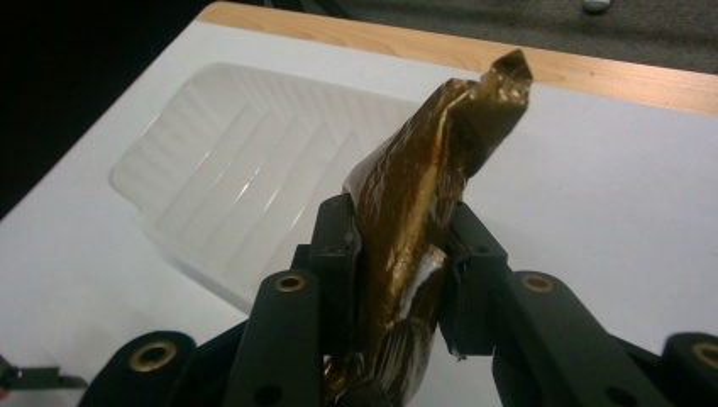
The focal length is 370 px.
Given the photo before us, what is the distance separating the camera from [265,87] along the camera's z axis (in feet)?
0.947

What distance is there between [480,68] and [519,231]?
0.181 m

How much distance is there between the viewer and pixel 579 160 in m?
0.271

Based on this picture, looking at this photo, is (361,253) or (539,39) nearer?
(361,253)

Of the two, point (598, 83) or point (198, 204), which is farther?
point (598, 83)

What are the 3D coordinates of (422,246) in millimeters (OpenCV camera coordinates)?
(13, 9, 76)

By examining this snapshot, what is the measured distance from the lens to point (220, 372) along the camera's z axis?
0.064 metres

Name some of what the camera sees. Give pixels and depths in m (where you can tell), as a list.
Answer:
- crinkly gold wrapper (424, 195): 0.077 m
- clear tray (246, 160)

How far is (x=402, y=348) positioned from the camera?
0.247ft

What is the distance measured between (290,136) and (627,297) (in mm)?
252

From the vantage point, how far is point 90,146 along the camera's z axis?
441 millimetres

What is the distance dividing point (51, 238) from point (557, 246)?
1.554ft

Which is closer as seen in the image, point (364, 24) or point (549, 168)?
point (549, 168)

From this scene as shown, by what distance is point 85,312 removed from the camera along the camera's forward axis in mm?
325

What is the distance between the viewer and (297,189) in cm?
26.8

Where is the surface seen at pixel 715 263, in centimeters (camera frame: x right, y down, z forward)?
(21.4, 3.6, 21.9)

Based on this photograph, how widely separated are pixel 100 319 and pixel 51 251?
0.379ft

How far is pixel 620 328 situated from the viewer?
0.216 metres
